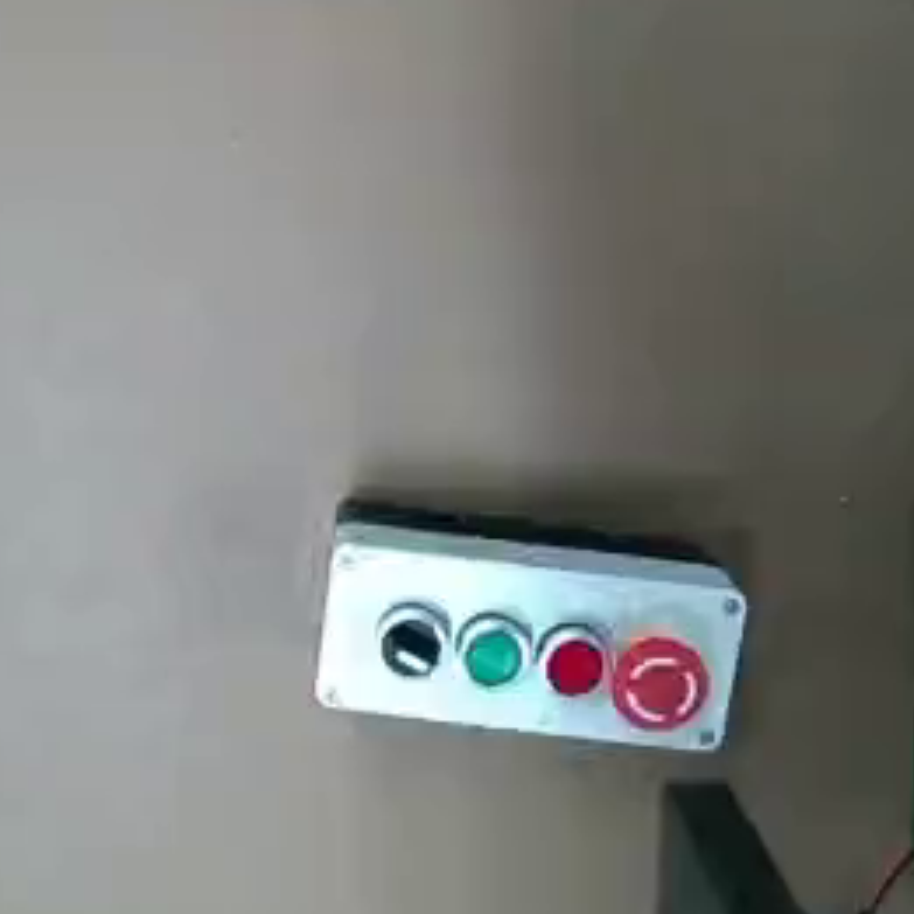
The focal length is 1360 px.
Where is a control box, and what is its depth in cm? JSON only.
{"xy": [457, 621], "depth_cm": 55.5}
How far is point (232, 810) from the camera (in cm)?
64.4
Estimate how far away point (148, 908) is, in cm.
65.3
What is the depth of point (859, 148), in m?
0.59
